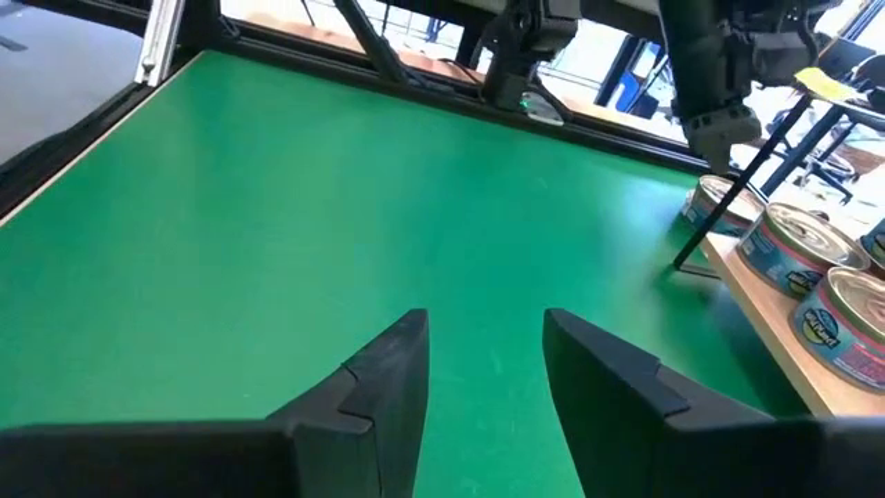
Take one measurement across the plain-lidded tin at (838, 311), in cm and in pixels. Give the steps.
Real span ≈ 7.8 cm
Edges: (838, 269), (838, 372)
Span in the image = 372 − 269 = 103 px
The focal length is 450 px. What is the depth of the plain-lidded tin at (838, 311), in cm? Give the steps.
Depth = focal length × real span / span in the image = 450 × 7.8 / 103 = 34.1 cm
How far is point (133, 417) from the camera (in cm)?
20.8
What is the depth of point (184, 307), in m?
0.258
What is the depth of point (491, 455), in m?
0.246
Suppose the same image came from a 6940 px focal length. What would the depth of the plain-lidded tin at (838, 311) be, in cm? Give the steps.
Depth = focal length × real span / span in the image = 6940 × 7.8 / 103 = 525.6 cm
